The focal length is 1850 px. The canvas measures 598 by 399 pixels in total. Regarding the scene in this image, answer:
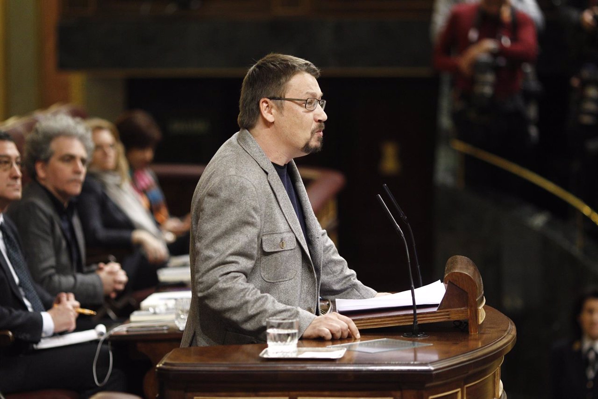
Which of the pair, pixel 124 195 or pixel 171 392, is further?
pixel 124 195

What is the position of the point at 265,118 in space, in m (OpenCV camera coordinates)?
(-0.10, -0.24, 5.46)

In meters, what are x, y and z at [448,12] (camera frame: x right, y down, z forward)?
(1.20, -1.50, 14.84)

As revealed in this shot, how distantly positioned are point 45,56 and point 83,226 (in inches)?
416

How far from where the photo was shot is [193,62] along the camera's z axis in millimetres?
18781

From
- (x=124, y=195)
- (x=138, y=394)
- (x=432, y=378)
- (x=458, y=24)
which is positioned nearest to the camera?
(x=432, y=378)

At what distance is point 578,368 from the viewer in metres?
9.92

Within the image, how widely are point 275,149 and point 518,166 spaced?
9.75 meters

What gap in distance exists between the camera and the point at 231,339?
5277 mm

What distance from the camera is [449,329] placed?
539 cm

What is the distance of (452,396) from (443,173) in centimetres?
1197

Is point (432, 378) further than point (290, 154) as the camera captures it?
No

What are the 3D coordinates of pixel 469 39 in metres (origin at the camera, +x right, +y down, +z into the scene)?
(1.22, -1.15, 13.28)

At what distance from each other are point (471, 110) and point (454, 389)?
8784 millimetres

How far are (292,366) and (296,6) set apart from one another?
47.0 feet

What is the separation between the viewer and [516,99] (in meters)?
13.2

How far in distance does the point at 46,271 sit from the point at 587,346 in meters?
3.50

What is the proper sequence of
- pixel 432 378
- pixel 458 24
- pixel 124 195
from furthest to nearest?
pixel 458 24, pixel 124 195, pixel 432 378

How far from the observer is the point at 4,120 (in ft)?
67.7

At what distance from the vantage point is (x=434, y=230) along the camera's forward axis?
17.3 meters

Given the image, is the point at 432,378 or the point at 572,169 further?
the point at 572,169

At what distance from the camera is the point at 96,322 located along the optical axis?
7.99 metres

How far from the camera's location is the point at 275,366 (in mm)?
4531
